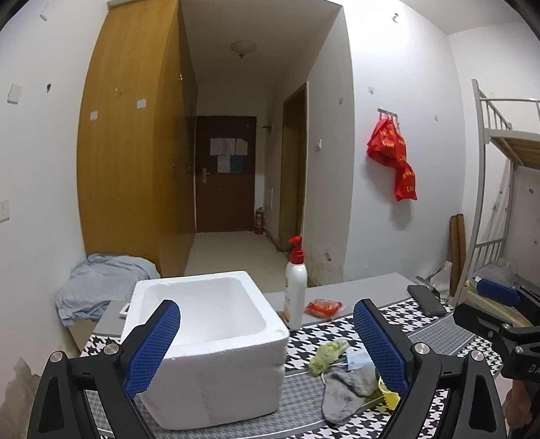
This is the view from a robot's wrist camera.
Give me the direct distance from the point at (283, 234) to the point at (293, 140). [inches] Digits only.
49.8
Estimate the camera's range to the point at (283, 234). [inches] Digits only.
120.5
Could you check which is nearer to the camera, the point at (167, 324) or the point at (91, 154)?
point at (167, 324)
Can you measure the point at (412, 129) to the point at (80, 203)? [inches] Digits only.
98.3
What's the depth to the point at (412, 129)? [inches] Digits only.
57.0
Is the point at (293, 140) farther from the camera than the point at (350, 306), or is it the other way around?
point at (293, 140)
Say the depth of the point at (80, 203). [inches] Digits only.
43.6
